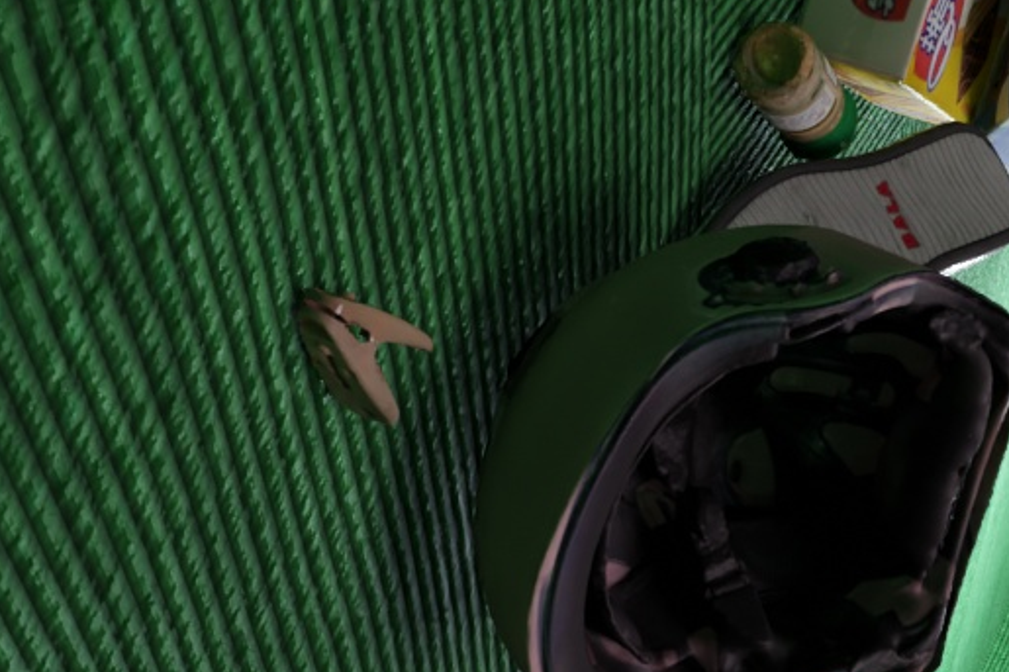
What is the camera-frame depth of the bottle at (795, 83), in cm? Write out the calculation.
Edge pixels: (751, 30), (841, 152)
Actual size across the view ≈ 7.3 cm
Apparent size = √((841 - 751)² + (152 - 30)²) = 152 px
Focal length ≈ 1800 px
Depth = focal length · actual size / apparent size = 1800 · 7.3 / 152 = 86.4 cm
